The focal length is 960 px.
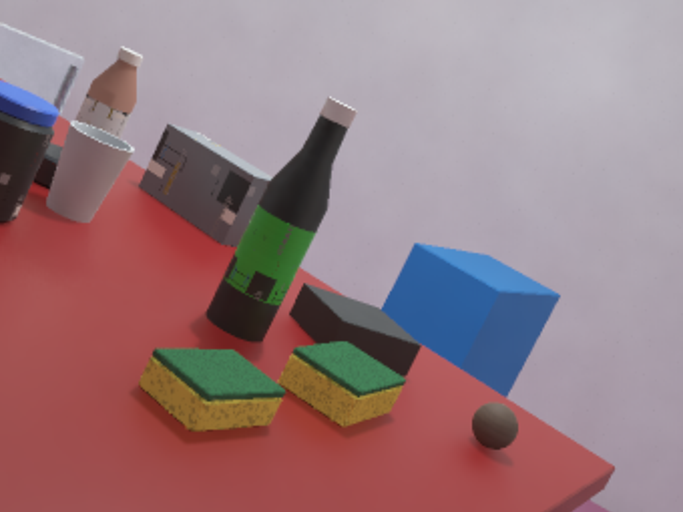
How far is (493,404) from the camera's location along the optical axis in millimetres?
922

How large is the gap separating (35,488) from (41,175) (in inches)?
23.93

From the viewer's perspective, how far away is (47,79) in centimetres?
253.9

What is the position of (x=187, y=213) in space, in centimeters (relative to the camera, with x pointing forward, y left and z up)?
(122.3, 19.8, 5.4)

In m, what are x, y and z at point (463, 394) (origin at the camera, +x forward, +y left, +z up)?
(1.069, -0.131, -0.149)

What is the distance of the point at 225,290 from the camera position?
877 mm

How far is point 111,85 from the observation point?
43.69 inches

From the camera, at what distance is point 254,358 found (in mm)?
845

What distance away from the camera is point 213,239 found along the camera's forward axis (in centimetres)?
119.4

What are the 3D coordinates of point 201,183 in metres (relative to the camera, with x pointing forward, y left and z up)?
(1.215, 0.179, 0.092)

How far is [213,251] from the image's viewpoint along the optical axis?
3.726ft

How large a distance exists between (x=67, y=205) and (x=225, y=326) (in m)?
0.23

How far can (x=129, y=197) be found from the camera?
1.19m

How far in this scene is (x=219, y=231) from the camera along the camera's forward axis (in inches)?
46.92

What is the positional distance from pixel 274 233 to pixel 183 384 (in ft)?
0.78
